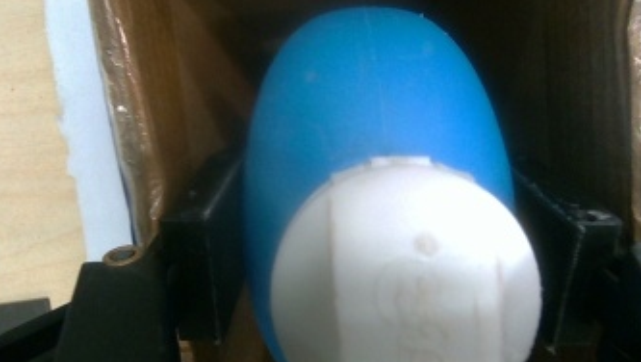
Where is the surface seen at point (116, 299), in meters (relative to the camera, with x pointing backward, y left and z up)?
(-0.061, 0.030, -0.017)

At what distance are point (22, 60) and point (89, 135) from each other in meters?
0.067

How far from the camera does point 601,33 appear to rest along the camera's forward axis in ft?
0.259

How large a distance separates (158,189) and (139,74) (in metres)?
0.026

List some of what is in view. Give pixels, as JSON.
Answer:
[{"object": "blue bottle", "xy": [372, 133]}]

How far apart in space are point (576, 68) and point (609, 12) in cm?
1.6

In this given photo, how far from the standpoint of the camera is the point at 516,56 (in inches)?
4.60

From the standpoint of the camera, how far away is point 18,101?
0.830 feet

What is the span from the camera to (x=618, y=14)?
73mm

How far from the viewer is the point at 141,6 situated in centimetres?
8.6

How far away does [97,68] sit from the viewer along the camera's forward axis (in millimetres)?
237

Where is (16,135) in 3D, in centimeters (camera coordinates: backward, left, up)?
(-25.6, 18.7, 2.8)

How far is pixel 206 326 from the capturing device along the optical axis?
0.077 metres

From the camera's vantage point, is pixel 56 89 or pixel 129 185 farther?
pixel 56 89

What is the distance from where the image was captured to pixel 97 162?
0.798 ft

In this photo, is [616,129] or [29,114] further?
[29,114]

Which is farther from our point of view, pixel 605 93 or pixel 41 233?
pixel 41 233

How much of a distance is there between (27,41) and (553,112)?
285 mm
